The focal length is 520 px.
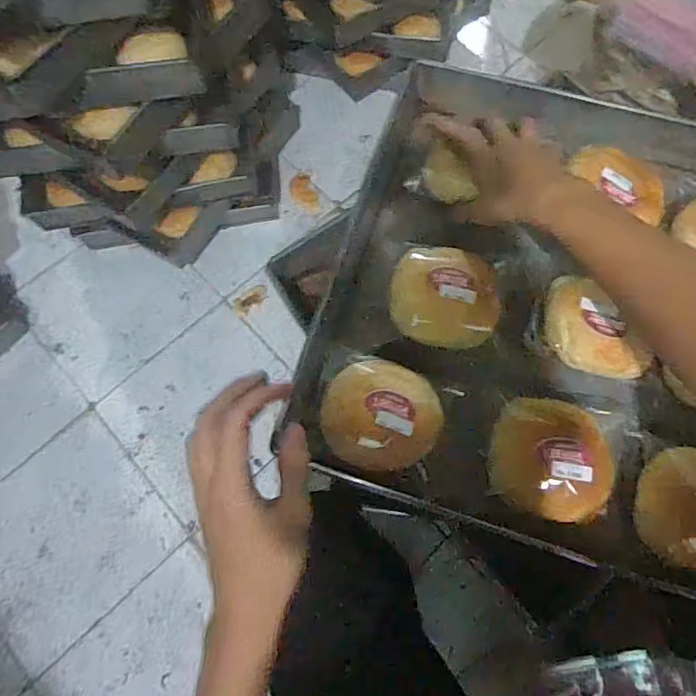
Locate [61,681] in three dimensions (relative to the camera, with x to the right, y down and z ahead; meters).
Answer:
(-0.403, 0.474, 0.818)

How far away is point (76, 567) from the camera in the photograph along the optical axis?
87.0 centimetres

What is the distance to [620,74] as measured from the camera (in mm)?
711

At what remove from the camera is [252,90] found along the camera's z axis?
2.963ft

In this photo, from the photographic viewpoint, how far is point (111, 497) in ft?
2.950

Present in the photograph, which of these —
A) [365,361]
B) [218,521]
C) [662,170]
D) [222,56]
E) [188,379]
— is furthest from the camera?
[188,379]

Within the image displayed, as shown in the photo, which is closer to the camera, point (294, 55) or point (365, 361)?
point (365, 361)

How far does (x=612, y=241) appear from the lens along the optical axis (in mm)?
319

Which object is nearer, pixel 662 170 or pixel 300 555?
pixel 300 555

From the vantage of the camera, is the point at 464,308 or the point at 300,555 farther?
the point at 464,308

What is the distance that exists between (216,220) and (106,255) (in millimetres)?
218

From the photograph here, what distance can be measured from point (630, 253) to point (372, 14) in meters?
0.841

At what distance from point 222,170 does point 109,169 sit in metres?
0.199

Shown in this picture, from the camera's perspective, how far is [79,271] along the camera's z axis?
1029mm

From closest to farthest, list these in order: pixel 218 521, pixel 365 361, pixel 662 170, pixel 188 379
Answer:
pixel 218 521 < pixel 365 361 < pixel 662 170 < pixel 188 379

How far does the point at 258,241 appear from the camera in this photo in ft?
3.452

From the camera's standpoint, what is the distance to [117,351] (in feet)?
3.277

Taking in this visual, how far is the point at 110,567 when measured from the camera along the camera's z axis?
86.5 cm

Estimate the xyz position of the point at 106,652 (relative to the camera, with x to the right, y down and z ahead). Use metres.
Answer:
(-0.343, 0.437, 0.818)

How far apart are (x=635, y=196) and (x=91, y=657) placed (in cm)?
93.6

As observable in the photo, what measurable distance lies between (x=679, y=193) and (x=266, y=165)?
2.457ft

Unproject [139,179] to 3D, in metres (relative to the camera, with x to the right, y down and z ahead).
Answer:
(-0.319, -0.267, 0.830)

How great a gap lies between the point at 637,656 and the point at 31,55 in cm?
93.8
